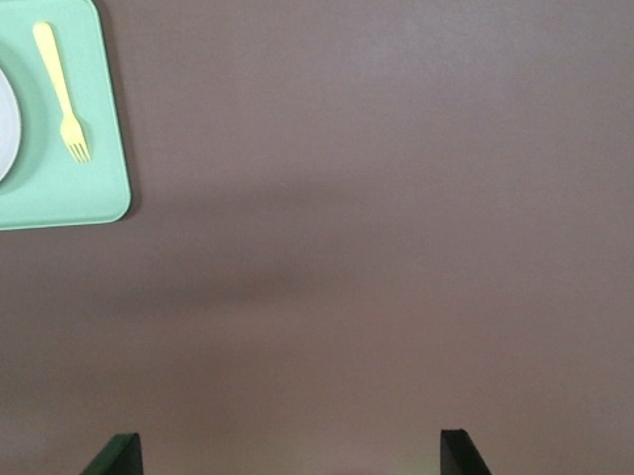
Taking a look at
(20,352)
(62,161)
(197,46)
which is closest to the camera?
(197,46)

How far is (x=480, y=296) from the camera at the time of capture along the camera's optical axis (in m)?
0.630

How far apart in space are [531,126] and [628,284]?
235mm

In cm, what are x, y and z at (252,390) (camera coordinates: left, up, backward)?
(8.8, -20.9, -68.6)

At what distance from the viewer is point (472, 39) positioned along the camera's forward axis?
55.4cm

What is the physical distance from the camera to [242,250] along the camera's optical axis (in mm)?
635

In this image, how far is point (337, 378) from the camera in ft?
2.208

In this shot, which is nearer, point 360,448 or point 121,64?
point 121,64

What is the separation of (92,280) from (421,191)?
0.433m

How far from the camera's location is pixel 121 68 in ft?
1.925

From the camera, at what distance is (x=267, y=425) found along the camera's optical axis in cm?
69.9

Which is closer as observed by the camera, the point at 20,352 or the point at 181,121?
the point at 181,121

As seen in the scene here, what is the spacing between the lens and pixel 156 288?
656mm

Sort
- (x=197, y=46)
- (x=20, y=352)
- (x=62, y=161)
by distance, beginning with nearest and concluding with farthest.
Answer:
(x=197, y=46), (x=62, y=161), (x=20, y=352)

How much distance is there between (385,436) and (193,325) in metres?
0.305

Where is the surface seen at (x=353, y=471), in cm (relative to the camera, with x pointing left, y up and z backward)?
(-5.1, -33.5, -71.0)

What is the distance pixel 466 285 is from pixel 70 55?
0.542m

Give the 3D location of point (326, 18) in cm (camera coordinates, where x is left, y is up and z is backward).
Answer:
(-1.1, 23.9, -55.9)

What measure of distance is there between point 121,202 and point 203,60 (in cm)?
19.8

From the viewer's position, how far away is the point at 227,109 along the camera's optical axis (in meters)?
0.591

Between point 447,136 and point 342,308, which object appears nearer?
point 447,136

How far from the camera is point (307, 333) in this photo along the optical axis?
65.8cm

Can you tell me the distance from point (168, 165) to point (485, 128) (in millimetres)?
374
